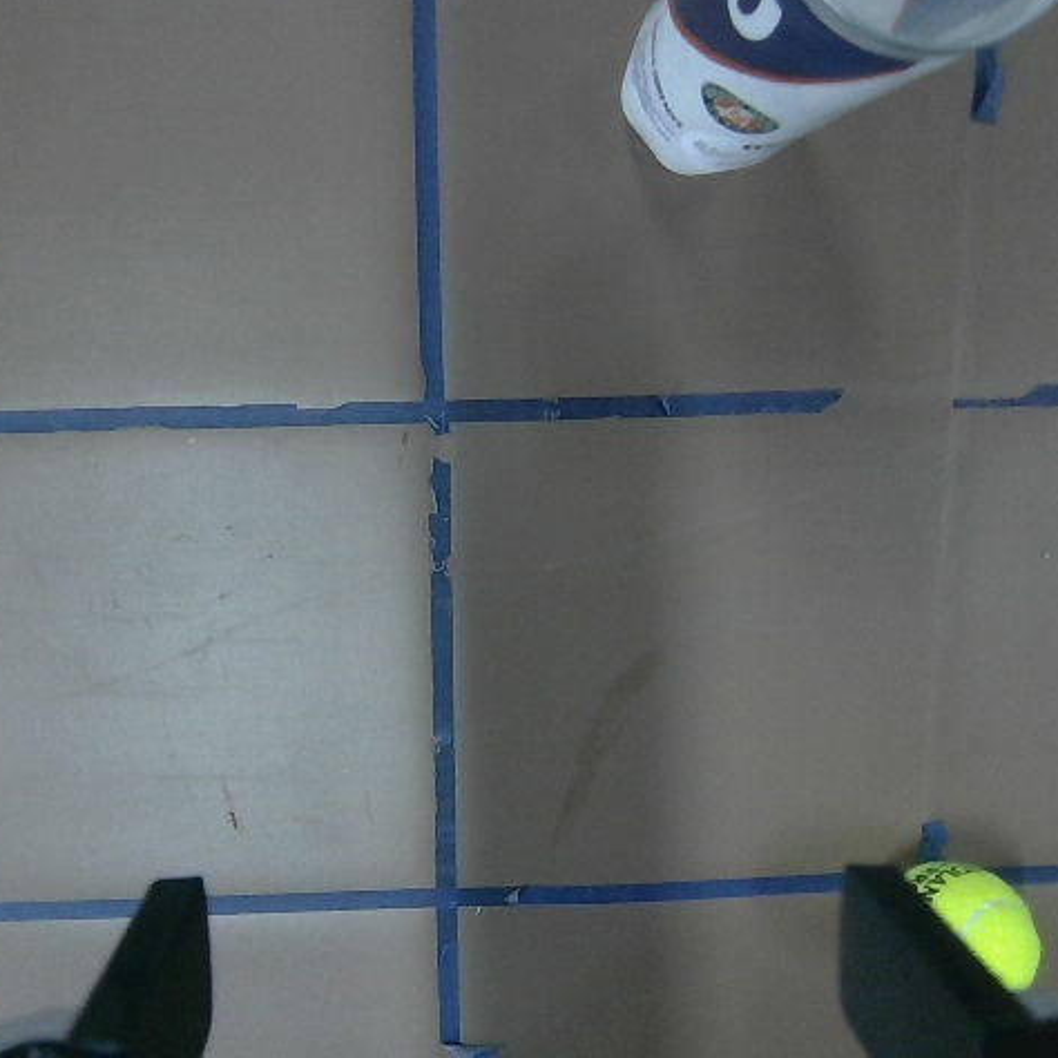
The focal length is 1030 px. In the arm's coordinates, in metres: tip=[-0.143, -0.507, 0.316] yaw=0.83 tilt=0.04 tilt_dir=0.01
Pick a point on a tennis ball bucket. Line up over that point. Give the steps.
Tennis ball bucket: pixel (733, 85)
Going straight down, the gripper lands at: (449, 551)
Offset right in the image ≈ 0.089 m
Offset up in the image ≈ 0.169 m
Image right, in the arm's axes = (cos(yaw), sin(yaw)) = (cos(0.83), sin(0.83)) = (0.675, 0.738)
Image up, in the arm's axes = (-sin(yaw), cos(yaw)) = (-0.738, 0.675)
Move = offset right × image right + offset up × image up = 0.089 × (0.675, 0.738) + 0.169 × (-0.738, 0.675) = (-0.065, 0.180) m
New position = tip + move = (-0.143, -0.507) + (-0.065, 0.180) = (-0.208, -0.327) m
Length of the move = √((-0.065)² + 0.180²) = 0.191 m
Lined up to begin with (within 0.02 m)? 0.191 ≥ 0.02, so no
